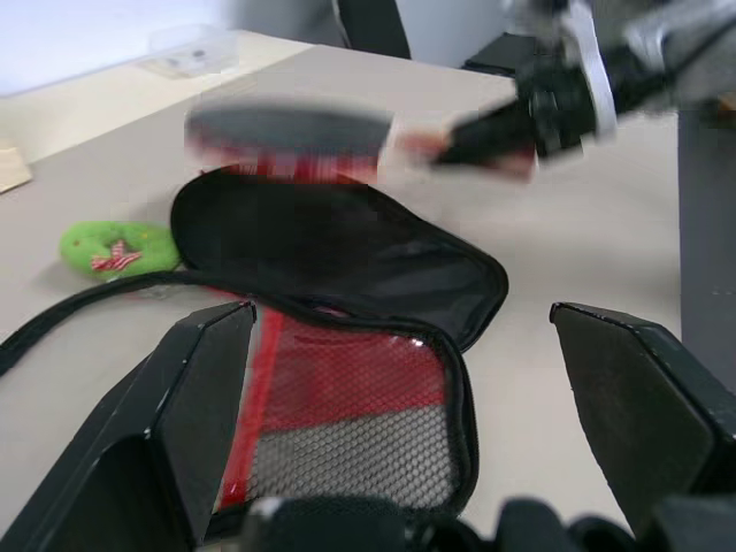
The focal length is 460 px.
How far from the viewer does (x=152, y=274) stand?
0.301 meters

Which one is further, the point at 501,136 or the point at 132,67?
the point at 132,67

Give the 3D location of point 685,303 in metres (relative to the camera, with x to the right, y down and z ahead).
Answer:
(0.230, 0.015, 0.325)

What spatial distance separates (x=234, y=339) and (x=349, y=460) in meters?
0.149

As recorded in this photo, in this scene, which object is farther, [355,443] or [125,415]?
[355,443]

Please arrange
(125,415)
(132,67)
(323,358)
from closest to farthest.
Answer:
(125,415), (323,358), (132,67)

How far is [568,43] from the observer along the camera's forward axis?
256mm

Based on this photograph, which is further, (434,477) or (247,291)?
(247,291)

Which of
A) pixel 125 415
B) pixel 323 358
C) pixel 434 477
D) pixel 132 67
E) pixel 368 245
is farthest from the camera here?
pixel 132 67

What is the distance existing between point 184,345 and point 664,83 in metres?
0.296

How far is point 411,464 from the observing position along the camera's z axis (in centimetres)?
21.8

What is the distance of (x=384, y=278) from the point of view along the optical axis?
314 mm

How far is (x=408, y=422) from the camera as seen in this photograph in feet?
0.768

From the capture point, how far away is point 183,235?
1.101 feet

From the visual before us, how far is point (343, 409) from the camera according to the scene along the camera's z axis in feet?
0.778

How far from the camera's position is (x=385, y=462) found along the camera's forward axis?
8.58 inches

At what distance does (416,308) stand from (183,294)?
0.154 m

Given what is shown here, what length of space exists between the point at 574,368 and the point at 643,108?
0.248 meters

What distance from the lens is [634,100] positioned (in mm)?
263

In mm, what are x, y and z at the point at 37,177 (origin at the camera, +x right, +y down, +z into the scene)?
(-302, -96, 416)

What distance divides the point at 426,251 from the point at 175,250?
0.596ft

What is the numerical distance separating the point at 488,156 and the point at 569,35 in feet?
0.265

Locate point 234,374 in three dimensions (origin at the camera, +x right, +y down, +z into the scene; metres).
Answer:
(-0.026, 0.018, 0.089)
